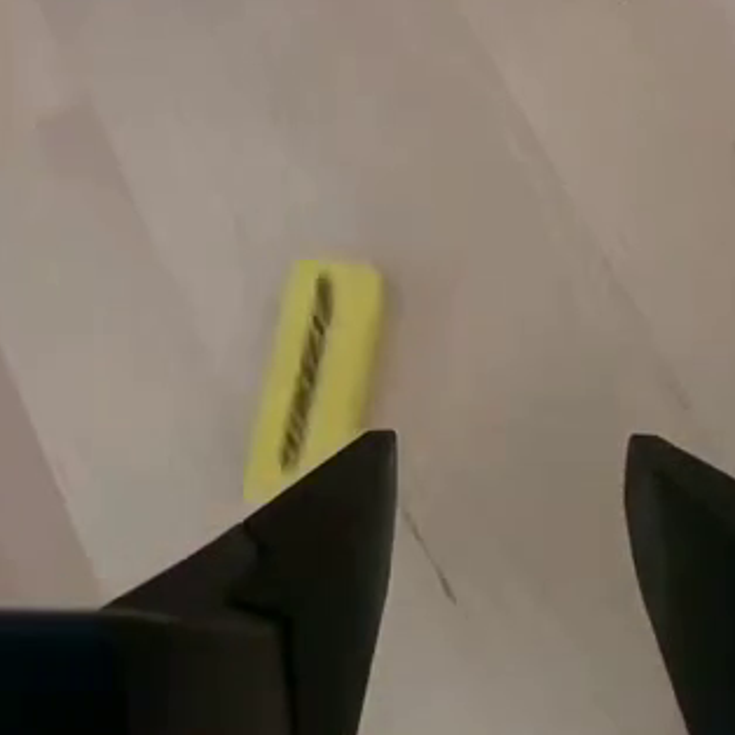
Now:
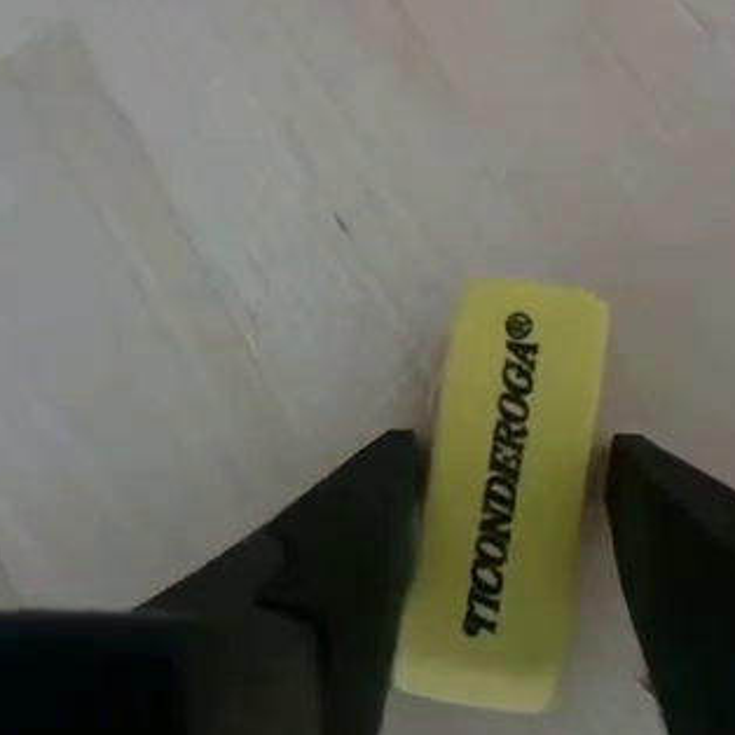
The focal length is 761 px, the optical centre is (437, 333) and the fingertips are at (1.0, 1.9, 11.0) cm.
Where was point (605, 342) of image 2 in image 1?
[381, 299]
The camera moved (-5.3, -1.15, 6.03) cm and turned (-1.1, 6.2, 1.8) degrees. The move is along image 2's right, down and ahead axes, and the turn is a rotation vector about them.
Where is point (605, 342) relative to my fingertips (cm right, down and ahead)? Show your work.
In image 1: (381, 299)
Lens distortion: small
Corrected for the turn = (381, 299) rotated by (1.1, -6.2, -1.8) degrees = (296, 287)
Disparity in x = 296 − 605 = -309 px
Pixels from centre = 296 − 437 = -141 px
Depth = (focal length × move right − pixels from centre × move ahead) / disparity = (761 × (-5.3) − (-141) × 6.03) / (-309) = (-4033.3 − (-850.23)) / (-309) = -3183.07 / (-309) = 10.3 cm
Right of the camera = (x − centre x) × depth / focal length = (605 − 437) × 10.3 / 761 = 2.3 cm
Down from the camera = (y − centre y) × depth / focal length = (342 − 333) × 10.3 / 761 = 0.1 cm
From the fingertips = (right, down, depth) − fingertips = (2.3, 0.1, 10.3) − (1.0, 1.9, 11.0) = (1.3, -1.8, -0.7) cm
Would the fingertips close on that exact spot? no
